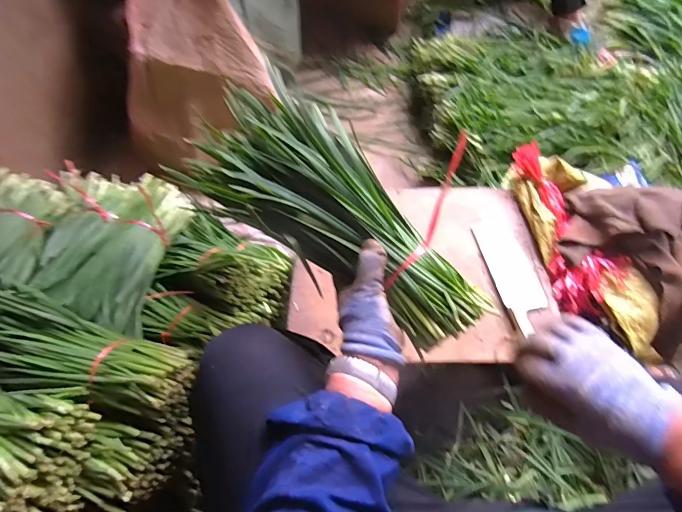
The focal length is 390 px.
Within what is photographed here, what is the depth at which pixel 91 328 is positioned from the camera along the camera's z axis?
538 millimetres

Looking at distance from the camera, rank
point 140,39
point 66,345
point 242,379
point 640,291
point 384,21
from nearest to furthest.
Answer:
1. point 242,379
2. point 66,345
3. point 640,291
4. point 140,39
5. point 384,21

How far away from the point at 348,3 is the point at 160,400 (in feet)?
4.58

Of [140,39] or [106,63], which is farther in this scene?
[106,63]

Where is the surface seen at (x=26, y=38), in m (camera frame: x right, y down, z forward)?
(-0.756, -0.524, 0.983)

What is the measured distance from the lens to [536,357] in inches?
14.32

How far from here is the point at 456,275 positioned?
1.384ft

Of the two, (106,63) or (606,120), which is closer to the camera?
(606,120)

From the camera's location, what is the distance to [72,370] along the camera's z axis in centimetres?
49.2

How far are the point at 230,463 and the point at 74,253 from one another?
0.48 meters

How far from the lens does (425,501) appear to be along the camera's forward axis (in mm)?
428

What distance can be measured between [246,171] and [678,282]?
2.332 feet

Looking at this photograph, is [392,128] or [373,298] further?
[392,128]

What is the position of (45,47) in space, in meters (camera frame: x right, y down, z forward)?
(-0.738, -0.522, 1.019)

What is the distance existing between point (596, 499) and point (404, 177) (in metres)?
0.85

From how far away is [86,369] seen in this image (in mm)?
489

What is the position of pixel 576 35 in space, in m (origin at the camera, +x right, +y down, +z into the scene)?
(0.803, -0.748, 1.303)

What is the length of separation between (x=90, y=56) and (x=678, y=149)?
68.90 inches

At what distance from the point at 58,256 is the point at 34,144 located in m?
0.56

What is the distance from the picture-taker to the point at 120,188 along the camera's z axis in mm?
793

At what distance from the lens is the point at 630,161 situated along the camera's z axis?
1.09 m

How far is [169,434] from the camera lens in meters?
0.50

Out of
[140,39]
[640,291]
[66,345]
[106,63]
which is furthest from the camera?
[106,63]
